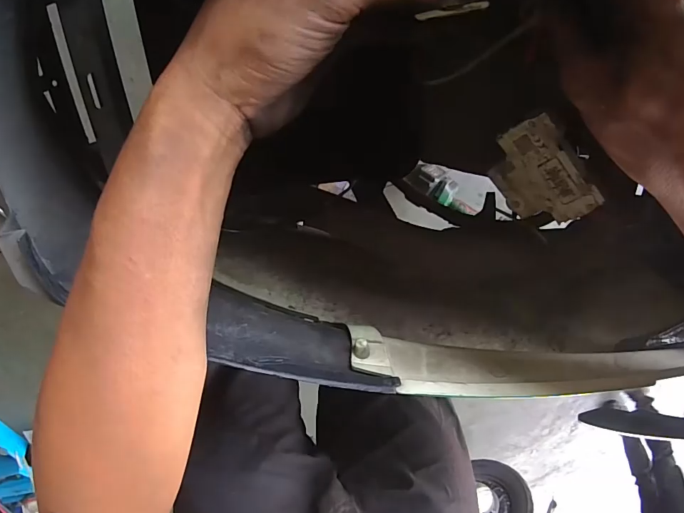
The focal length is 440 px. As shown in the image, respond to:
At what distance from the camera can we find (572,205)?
275 millimetres

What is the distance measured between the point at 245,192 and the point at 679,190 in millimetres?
339

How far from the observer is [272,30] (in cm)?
14.1

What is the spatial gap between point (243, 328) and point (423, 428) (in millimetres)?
288

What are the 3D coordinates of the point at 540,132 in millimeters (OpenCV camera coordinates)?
(128, -83, 258)

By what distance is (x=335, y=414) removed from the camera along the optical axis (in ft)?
1.78

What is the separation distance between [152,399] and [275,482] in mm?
275

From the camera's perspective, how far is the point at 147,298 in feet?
0.57

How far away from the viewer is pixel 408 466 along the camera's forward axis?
43.4 centimetres

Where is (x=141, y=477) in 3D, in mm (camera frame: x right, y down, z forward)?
(-100, 107, 183)

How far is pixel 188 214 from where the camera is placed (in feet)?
0.58

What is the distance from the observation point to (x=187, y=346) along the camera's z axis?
0.20 m

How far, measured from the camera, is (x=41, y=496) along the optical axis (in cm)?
16.7

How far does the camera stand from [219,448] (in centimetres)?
41.3

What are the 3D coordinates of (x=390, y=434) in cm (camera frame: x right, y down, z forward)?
(5.8, 20.3, 47.9)
